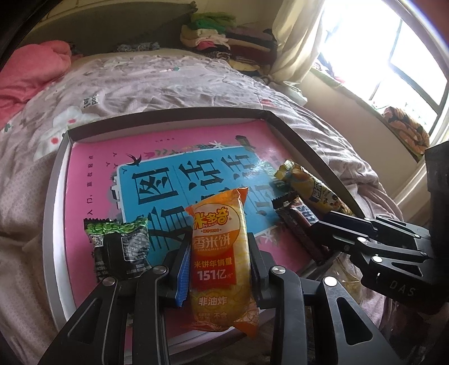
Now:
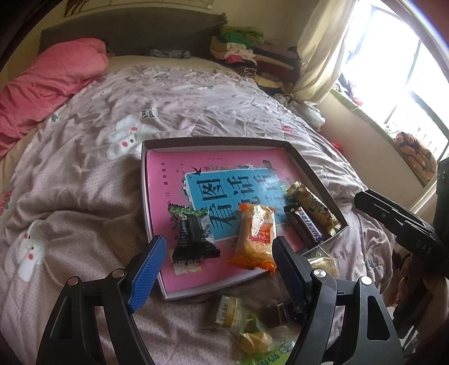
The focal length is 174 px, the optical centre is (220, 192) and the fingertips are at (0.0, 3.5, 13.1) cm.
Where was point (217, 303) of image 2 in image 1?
out of view
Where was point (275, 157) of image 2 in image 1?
[254, 131]
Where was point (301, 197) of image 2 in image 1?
[297, 182]
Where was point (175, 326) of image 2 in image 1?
out of view
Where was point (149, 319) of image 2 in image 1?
out of view
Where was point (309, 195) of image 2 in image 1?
[308, 178]
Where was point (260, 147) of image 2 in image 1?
[231, 120]
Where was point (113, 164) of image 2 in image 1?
[33, 167]
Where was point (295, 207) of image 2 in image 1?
[290, 199]
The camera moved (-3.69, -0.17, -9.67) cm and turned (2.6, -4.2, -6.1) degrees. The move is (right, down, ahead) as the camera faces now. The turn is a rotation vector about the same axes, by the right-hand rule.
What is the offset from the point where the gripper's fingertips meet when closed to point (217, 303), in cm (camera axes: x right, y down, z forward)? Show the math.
In image 1: out of view, so can't triangulate
Depth by eye ≈ 14.4 cm
Right of the camera ≈ -0.4 cm
Down from the camera ≈ 10.9 cm
Offset = (right, down, depth) − fingertips = (-0.4, 10.9, 14.4) − (0.0, 3.5, 13.1) = (-0.4, 7.4, 1.3) cm
Between the fingers? no
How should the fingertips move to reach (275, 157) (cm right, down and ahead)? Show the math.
In image 1: (254, 131)
Lens distortion: too large to triangulate
Depth by eye ≈ 34.4 cm
Right of the camera ≈ 11.4 cm
Down from the camera ≈ -7.1 cm
Offset = (right, down, depth) − fingertips = (11.4, -7.1, 34.4) − (0.0, 3.5, 13.1) = (11.4, -10.6, 21.3) cm
Between the fingers? no
